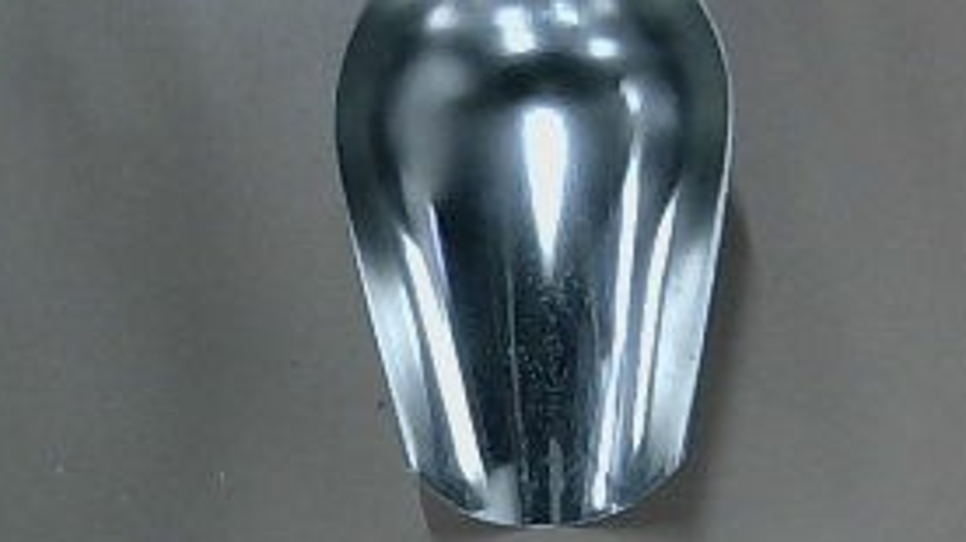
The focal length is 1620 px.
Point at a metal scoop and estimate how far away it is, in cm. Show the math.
Pixel: (530, 71)
Endpoints: (337, 92), (729, 92)
Size in pixels = 729 - 337 = 392 px
Actual size: about 9.5 cm
Distance = focal length * actual size / size in pixels = 1620 * 9.5 / 392 = 39.3 cm
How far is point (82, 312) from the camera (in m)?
0.436
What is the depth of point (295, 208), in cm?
43.3
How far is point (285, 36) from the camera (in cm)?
43.8
